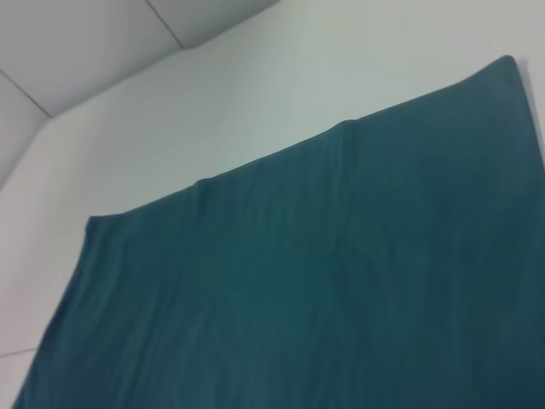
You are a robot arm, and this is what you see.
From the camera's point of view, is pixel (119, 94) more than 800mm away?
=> Yes
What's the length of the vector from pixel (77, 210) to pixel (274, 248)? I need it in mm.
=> Approx. 434mm
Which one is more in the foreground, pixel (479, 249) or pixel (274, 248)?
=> Pixel (479, 249)
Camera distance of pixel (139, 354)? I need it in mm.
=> Approx. 488mm
